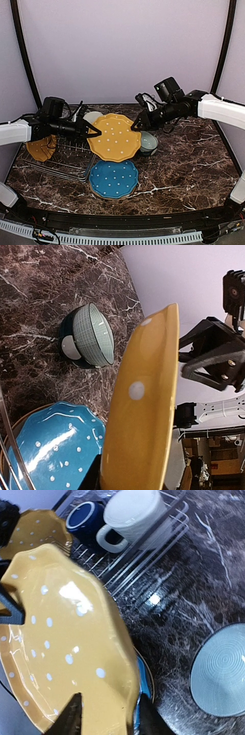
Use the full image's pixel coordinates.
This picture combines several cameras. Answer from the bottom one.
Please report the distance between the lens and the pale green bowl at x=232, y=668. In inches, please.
7.7 in
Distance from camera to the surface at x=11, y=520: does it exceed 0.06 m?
yes
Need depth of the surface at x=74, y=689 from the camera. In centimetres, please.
13.2 cm
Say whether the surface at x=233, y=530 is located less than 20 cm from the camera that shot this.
no
